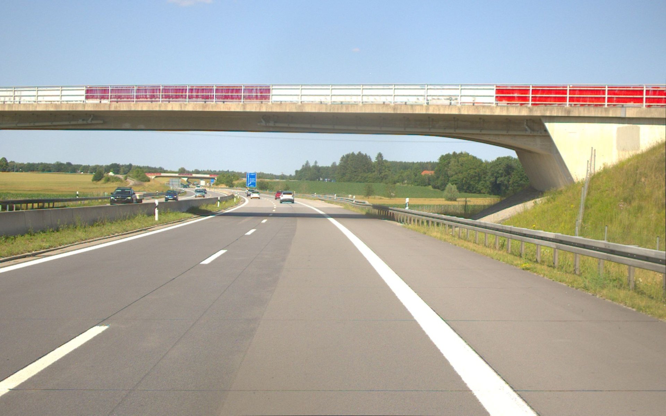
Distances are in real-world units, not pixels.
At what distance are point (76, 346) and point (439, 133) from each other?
59.1m

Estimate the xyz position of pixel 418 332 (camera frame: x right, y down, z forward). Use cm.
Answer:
(94, 138, 1279)

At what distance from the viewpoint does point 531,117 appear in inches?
2387

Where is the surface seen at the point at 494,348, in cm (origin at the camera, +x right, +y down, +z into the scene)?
(161, 141, 1167)

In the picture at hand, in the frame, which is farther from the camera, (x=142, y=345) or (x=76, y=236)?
(x=76, y=236)

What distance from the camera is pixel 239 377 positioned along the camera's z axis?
32.2ft

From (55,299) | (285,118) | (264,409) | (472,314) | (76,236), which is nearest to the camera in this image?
(264,409)

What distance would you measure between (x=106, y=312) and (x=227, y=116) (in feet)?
188

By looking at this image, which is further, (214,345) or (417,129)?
(417,129)

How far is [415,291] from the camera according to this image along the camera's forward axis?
724 inches

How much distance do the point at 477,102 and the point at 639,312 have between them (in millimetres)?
46597

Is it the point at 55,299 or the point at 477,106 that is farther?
the point at 477,106

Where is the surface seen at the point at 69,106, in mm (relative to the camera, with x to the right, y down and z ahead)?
(-16540, -6117, 75130)

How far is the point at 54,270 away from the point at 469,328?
11.6 metres

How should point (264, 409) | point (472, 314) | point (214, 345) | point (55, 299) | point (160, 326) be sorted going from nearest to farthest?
1. point (264, 409)
2. point (214, 345)
3. point (160, 326)
4. point (472, 314)
5. point (55, 299)

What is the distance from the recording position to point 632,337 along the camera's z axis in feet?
41.7

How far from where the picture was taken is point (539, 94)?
59.3m

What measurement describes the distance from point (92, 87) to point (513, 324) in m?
63.5

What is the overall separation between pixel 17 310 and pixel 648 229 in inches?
1368

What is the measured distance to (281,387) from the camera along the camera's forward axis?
9.36 metres

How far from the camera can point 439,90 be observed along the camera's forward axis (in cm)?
6237

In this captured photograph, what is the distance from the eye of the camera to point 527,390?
9135 mm

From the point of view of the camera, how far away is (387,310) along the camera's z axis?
15394 mm
